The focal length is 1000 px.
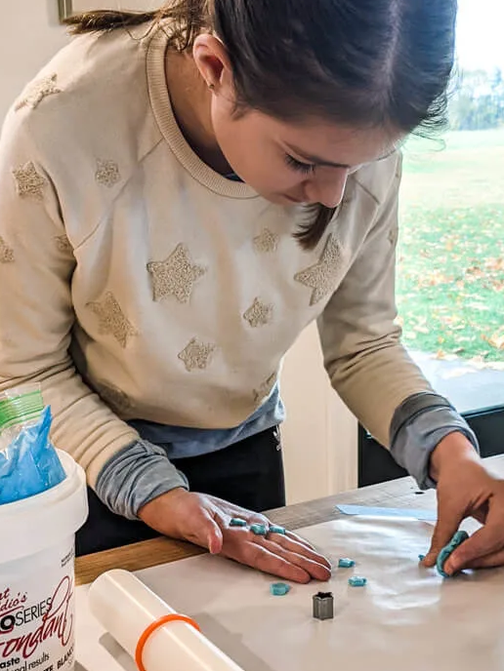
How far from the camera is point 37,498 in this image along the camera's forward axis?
2.04 feet

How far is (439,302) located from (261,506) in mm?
1865

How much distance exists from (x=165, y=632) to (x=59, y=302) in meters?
0.48

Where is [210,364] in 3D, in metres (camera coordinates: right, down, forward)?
(-0.05, 0.03, 1.13)

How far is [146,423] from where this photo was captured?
119cm

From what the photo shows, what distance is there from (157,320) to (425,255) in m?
2.03

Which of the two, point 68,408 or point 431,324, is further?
point 431,324

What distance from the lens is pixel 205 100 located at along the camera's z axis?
3.38 ft

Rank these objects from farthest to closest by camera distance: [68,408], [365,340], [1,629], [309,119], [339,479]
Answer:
[339,479] > [365,340] > [68,408] > [309,119] > [1,629]

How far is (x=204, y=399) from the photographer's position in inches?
46.0

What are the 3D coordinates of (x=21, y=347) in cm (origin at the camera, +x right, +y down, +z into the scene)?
(-24, 1, 104)

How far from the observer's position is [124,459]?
968 mm

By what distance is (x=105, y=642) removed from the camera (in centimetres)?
74

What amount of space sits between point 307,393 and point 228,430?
136cm

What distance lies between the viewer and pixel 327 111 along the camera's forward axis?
2.63 ft

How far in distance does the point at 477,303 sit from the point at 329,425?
789 mm

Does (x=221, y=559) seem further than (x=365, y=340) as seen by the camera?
No

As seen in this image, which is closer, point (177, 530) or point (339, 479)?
point (177, 530)

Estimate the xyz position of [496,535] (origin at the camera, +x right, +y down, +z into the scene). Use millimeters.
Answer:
(215, 176, 867)

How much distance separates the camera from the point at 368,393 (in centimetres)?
117

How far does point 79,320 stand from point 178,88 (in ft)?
0.88

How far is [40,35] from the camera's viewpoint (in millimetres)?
2213

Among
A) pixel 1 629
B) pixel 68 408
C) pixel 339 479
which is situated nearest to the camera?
pixel 1 629
